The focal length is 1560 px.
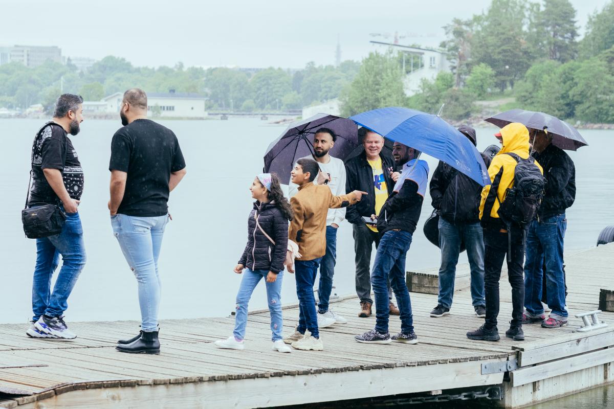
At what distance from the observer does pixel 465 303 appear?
15198 mm

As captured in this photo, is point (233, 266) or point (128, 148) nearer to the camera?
point (128, 148)

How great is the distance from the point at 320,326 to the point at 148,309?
3.12 metres

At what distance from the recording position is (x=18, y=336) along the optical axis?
1136 cm

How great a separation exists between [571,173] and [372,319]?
2.27 metres

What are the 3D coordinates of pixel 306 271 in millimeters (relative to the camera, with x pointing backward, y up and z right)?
(-11045, -475, -5)

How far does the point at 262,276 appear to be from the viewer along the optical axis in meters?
10.8

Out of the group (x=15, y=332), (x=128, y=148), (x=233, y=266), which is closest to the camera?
(x=128, y=148)

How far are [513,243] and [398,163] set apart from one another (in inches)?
58.7

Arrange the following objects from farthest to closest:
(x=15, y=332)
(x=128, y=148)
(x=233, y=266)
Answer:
(x=233, y=266) → (x=15, y=332) → (x=128, y=148)

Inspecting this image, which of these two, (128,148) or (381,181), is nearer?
(128,148)

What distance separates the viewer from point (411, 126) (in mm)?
11283

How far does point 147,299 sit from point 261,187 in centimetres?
109

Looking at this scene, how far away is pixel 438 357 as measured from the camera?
11.2 m

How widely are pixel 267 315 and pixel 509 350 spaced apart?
127 inches

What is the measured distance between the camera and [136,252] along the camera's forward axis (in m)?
10.0

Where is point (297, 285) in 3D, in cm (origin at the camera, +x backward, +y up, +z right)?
(-1124, -58, -7)

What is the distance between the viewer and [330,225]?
1256cm

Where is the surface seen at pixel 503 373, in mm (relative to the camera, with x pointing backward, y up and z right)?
(-11596, -1257, 1455)

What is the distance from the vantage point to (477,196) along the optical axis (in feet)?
42.9

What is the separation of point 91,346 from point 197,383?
70.8 inches

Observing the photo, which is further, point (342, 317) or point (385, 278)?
point (342, 317)

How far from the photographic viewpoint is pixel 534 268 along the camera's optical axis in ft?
43.6
